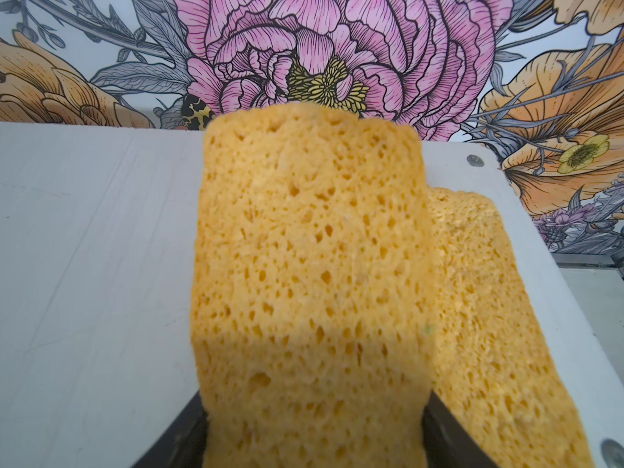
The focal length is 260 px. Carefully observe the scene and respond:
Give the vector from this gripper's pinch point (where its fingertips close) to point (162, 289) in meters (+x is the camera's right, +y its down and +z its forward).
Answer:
(-0.073, -0.023, 0.034)

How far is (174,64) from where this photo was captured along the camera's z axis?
0.282 meters

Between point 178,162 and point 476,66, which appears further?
point 476,66

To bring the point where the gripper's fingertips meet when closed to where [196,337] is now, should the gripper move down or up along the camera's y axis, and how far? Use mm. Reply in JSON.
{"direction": "up", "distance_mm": 23}

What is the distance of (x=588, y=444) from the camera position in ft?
0.266

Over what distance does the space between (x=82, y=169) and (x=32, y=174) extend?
27mm

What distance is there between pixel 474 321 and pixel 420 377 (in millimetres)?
43

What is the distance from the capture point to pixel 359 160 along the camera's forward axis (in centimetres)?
7.3

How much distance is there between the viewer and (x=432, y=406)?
2.87 inches

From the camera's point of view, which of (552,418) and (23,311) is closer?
(552,418)

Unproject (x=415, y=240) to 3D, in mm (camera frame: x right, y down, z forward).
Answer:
(29, 1, 73)

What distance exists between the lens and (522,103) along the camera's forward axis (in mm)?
311

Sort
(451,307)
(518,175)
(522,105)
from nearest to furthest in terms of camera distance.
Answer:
(451,307) < (522,105) < (518,175)

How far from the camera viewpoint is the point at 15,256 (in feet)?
0.436

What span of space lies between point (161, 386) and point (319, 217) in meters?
0.097

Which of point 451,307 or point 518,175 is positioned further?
point 518,175

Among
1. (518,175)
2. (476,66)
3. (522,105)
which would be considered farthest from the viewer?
(518,175)

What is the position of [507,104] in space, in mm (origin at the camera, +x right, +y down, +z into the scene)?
(239, -148, 312)

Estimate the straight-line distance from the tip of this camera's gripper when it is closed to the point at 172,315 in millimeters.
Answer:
72

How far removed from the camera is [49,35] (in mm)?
261

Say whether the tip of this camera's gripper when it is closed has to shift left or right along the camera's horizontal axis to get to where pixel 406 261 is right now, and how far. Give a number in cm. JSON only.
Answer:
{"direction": "right", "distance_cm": 2.5}

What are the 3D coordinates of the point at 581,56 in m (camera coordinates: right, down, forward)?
(0.285, -0.175, 0.268)

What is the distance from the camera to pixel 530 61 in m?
0.273

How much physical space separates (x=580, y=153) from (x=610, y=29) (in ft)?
0.561

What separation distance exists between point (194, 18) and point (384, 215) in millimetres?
291

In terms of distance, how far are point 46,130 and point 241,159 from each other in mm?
200

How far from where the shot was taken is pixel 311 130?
2.83 inches
